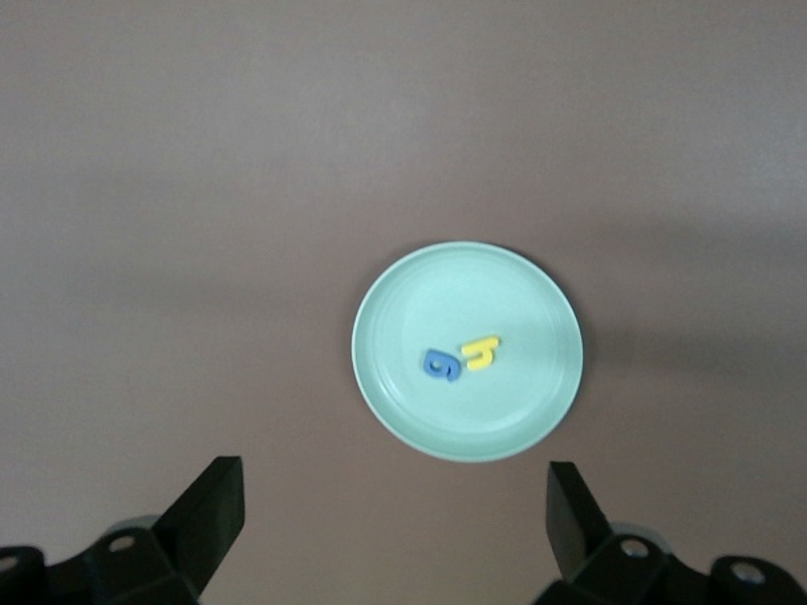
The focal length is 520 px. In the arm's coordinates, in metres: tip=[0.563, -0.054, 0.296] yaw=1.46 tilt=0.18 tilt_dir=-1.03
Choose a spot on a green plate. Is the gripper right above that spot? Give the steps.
Green plate: pixel (453, 293)
Spot straight below the gripper: (465, 297)
Error right in the picture ≈ -0.010 m
Error up in the picture ≈ 0.003 m
Picture right, in the arm's axes = (cos(yaw), sin(yaw)) = (cos(1.46), sin(1.46)) = (0.111, 0.994)
Picture up, in the arm's axes = (-sin(yaw), cos(yaw)) = (-0.994, 0.111)
Move = error right · picture right + error up · picture up = -0.010 · (0.111, 0.994) + 0.003 · (-0.994, 0.111) = (-0.004, -0.010) m
Target = tip + move = (0.563, -0.054) + (-0.004, -0.010) = (0.559, -0.064) m
Distance to move = √((-0.004)² + (-0.010)²) = 0.011 m
Lined up (within 0.02 m)? 0.011 < 0.02, so yes
